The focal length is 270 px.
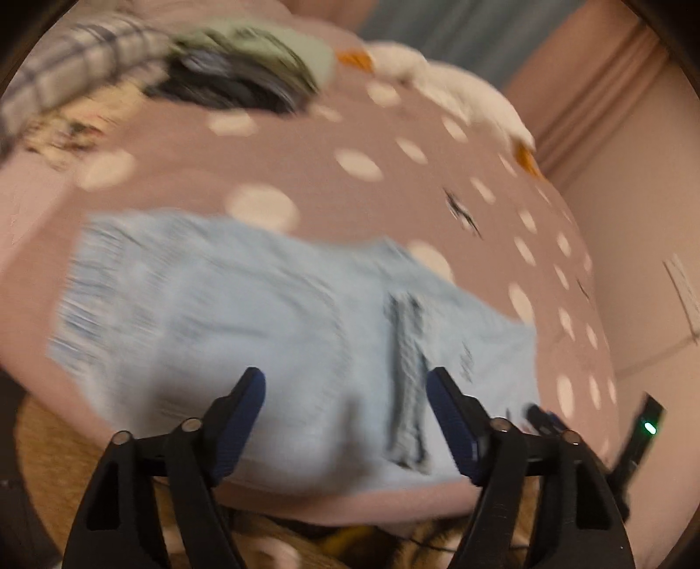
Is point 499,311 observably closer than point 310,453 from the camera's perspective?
No

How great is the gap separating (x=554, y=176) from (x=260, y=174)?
1.808 metres

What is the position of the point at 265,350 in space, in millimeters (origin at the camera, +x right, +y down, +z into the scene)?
(-53, 32, 162)

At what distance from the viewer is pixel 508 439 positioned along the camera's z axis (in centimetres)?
6.4

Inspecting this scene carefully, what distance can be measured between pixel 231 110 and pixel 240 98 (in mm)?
24

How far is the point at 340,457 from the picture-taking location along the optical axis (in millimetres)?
155

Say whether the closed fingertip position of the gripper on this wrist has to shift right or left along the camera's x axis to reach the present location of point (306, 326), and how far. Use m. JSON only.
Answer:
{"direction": "left", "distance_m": 0.029}

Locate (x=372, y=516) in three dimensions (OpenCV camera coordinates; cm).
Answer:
(1.8, 16.4, 15.6)

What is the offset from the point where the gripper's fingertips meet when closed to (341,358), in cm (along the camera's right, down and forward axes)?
(-0.6, 0.6, 5.6)

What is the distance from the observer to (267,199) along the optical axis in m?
0.252

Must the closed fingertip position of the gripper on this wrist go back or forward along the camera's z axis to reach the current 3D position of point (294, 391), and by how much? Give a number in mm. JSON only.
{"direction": "forward", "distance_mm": 29}

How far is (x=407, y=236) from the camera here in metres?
0.318

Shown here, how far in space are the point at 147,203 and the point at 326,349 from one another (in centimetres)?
21.2

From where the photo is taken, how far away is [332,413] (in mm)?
165

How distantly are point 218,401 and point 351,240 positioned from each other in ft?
0.715

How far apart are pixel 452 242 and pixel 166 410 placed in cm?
37.8

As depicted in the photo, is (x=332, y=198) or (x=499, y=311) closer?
(x=332, y=198)

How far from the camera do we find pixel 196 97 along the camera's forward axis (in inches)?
10.84

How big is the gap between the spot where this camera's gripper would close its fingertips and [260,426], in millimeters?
67

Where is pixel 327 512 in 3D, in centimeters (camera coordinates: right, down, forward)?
(-1.6, 14.6, 14.2)

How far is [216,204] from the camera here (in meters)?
0.222

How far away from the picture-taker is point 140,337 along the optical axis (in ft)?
0.410

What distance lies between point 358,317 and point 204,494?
17.6 centimetres

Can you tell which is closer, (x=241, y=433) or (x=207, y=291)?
(x=241, y=433)

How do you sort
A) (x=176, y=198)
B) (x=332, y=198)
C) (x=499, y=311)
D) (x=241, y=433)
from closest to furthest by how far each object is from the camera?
1. (x=241, y=433)
2. (x=176, y=198)
3. (x=332, y=198)
4. (x=499, y=311)

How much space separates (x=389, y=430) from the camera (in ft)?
0.590

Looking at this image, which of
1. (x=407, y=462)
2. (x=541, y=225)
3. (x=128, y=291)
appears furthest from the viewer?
(x=541, y=225)
